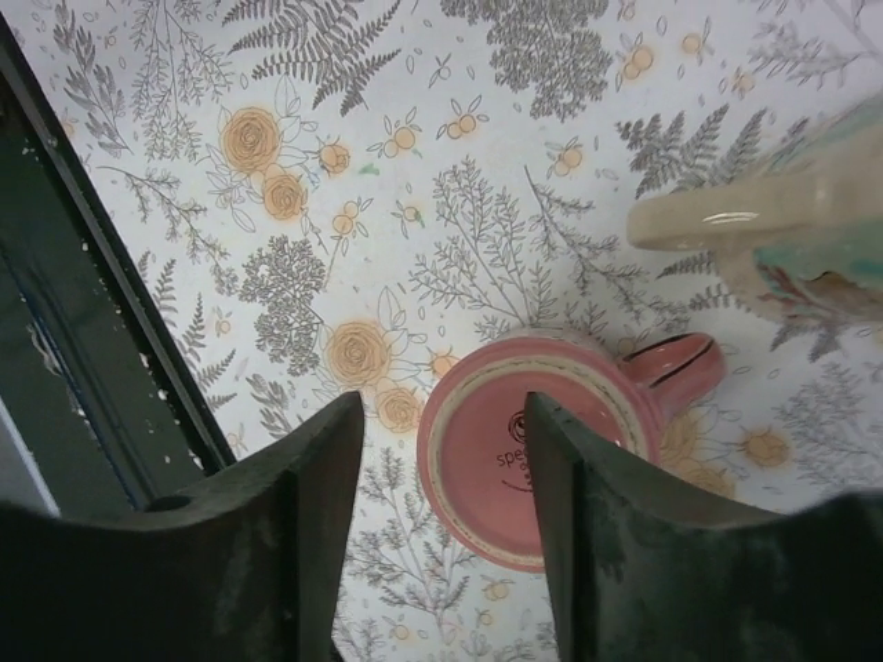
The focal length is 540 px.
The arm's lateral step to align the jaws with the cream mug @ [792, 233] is 12.7 cm right.
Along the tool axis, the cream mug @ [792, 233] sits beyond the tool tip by 7.1 cm.
